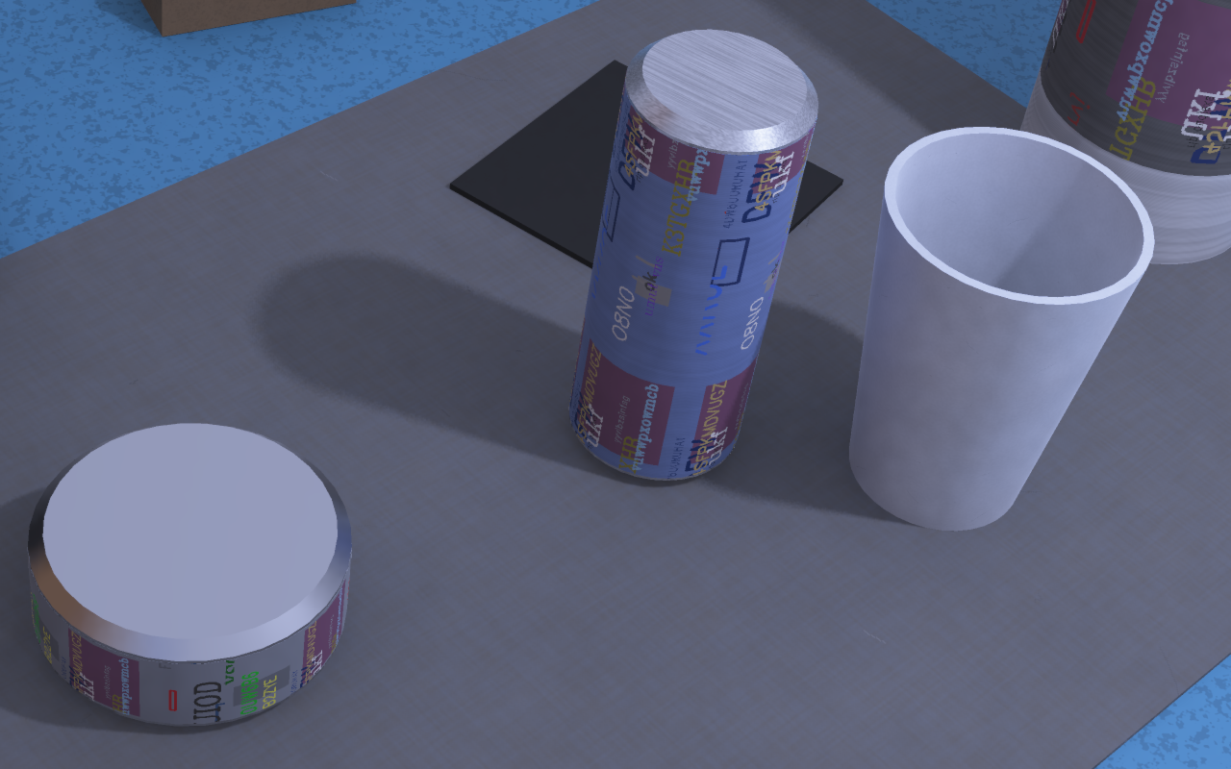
> Need to know the nearer one: the point at (611,97) or the can @ (689,250).
The can @ (689,250)
> What's the camera-distance offset of the point at (795,225) beyond the cup @ (972,343)?
157 mm
> Tell me how far into the scene the point at (163,695) sits, measured from the camera.
585 mm
> i need the depth for the point at (152,468)
616 mm
> What depth would a depth sensor at the camera report for the point at (157,368)?
692 mm
